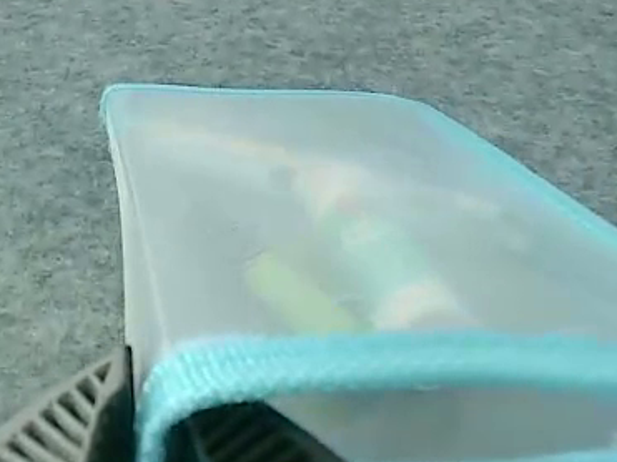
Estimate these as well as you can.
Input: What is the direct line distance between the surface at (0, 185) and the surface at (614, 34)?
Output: 24.3 centimetres
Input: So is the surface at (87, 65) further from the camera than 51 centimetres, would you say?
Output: No
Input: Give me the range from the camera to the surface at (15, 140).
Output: 25.7 centimetres
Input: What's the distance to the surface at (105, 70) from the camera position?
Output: 28.4 centimetres
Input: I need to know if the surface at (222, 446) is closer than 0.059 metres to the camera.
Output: No
